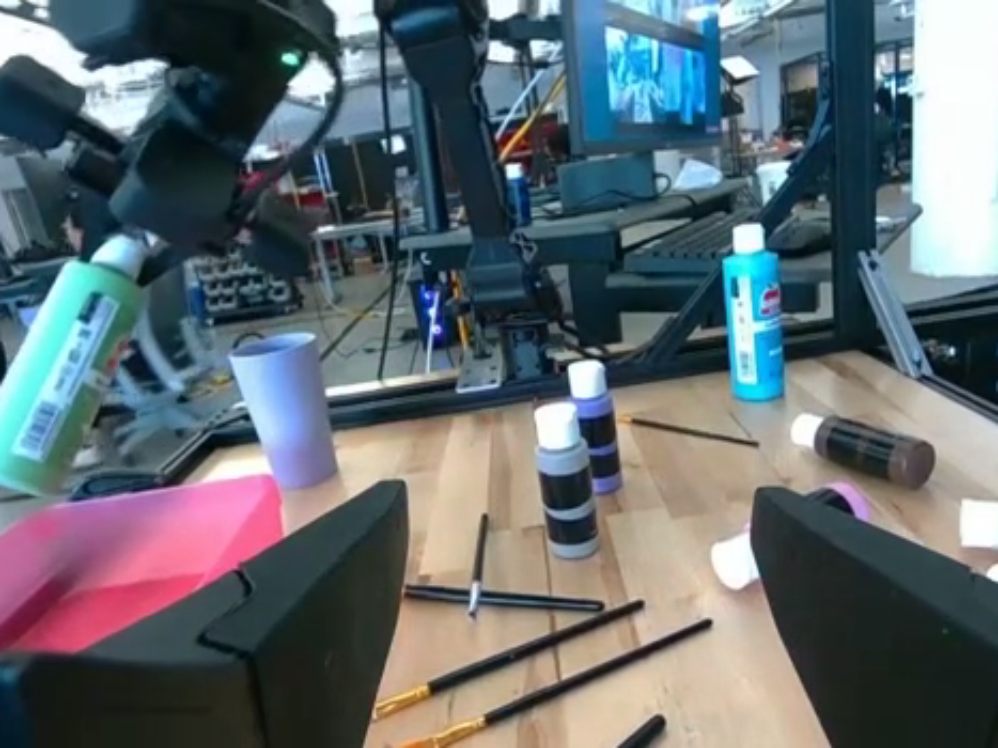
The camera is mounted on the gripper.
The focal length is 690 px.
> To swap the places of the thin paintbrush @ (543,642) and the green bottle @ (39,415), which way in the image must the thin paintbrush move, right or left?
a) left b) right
a)
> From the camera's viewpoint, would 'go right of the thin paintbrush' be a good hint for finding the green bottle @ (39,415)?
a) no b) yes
a)
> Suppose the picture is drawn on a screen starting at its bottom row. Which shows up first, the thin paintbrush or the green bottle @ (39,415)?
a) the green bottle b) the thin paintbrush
b)
